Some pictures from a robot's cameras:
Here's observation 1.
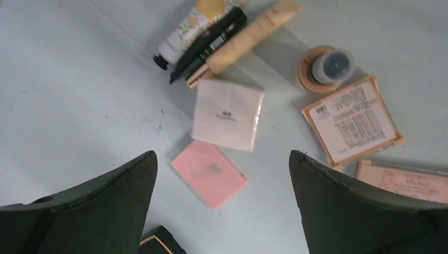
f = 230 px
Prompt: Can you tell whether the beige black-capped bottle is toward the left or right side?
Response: right

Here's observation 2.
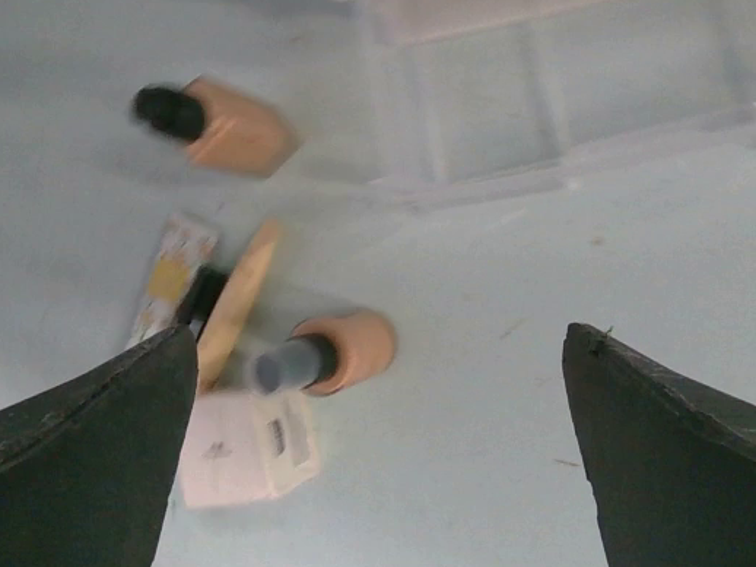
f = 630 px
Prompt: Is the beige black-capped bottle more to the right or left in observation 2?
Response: left

